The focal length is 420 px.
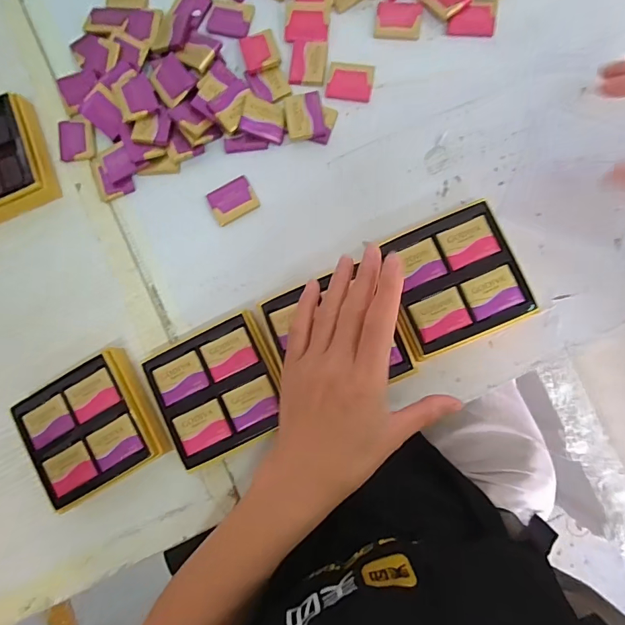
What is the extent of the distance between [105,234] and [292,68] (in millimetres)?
225

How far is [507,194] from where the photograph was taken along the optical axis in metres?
0.350

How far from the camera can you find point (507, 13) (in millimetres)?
365

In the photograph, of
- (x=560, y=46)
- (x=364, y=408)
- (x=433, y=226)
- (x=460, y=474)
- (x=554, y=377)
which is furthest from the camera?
(x=554, y=377)

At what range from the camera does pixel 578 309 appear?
33.4cm

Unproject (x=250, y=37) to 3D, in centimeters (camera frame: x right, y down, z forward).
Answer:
(-5.7, -25.4, 38.7)

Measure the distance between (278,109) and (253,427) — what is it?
0.891 ft

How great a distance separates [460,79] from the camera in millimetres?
365

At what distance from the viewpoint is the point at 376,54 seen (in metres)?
0.374

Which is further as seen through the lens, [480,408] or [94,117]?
[480,408]

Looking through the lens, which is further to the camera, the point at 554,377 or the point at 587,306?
the point at 554,377

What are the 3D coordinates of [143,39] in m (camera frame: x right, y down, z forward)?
(-0.154, -0.248, 0.382)

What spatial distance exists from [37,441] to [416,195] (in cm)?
37.4

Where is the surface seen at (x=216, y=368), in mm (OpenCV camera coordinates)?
(-76, 44, 331)

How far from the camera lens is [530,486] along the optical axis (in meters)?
0.482

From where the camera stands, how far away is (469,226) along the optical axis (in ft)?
1.054

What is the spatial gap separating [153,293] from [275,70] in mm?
228

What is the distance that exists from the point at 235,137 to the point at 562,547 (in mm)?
1181

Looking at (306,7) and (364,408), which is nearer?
(364,408)

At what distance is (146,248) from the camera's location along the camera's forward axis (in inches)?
14.75

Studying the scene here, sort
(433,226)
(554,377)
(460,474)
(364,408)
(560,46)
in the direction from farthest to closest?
(554,377) > (460,474) > (560,46) > (433,226) > (364,408)

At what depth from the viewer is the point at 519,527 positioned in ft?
1.524

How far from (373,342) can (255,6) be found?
13.54 inches
